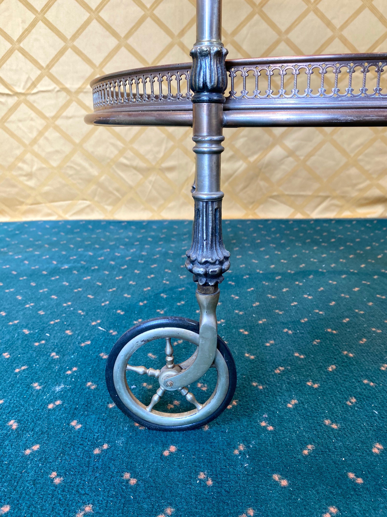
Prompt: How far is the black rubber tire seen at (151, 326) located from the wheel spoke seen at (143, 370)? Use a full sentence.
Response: The direct distance between the black rubber tire seen at (151, 326) and the wheel spoke seen at (143, 370) works out to 0.046 m.

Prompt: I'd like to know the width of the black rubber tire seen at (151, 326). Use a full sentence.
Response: Width-wise, the black rubber tire seen at (151, 326) comes in at 0.123 m.

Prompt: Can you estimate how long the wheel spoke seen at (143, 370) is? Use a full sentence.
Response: Measured end to end, the wheel spoke seen at (143, 370) is approximately 0.032 m.

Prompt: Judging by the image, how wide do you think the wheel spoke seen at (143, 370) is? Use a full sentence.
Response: In reality, the wheel spoke seen at (143, 370) is 0.009 m wide.

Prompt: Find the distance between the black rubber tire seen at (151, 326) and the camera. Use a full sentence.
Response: The black rubber tire seen at (151, 326) appears at a camera distance of 0.562 m.

